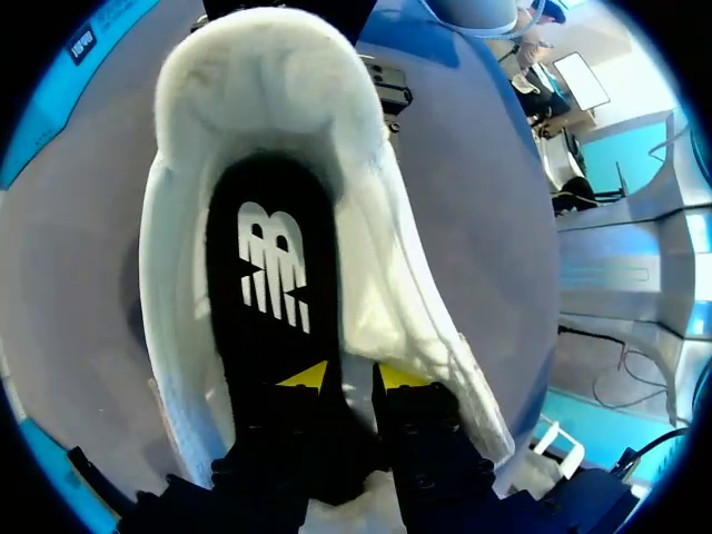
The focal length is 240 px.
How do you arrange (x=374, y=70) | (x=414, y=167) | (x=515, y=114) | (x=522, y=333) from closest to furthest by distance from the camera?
(x=374, y=70) < (x=414, y=167) < (x=522, y=333) < (x=515, y=114)

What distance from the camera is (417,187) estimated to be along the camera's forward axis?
0.549 ft

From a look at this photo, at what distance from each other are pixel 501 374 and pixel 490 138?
0.26 m

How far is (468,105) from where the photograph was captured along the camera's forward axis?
19.4 cm

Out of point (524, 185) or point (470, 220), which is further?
point (524, 185)

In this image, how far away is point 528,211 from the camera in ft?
0.71

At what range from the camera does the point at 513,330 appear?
7.96 inches

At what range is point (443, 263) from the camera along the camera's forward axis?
0.567 ft

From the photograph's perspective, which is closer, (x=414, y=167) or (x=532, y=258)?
(x=414, y=167)

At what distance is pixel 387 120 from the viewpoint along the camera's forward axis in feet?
0.32

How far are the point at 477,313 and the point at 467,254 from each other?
5.3cm

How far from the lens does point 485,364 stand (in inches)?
7.43

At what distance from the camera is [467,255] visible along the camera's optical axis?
18.1cm

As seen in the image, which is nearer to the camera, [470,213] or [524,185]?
[470,213]

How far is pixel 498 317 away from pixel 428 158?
16.0cm

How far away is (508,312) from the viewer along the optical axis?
19.9 centimetres

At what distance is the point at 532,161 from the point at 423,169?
0.21 meters

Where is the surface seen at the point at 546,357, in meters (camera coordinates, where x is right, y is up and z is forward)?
(0.271, -0.120, 0.232)

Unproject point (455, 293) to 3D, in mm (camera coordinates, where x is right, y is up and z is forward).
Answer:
(81, -17, 176)

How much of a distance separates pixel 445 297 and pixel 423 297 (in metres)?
0.10

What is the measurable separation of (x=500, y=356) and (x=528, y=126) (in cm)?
34.3

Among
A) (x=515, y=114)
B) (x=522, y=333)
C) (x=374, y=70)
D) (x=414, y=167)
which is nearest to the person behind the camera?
(x=374, y=70)

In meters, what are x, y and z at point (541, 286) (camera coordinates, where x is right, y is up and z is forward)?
(0.229, -0.017, 0.222)
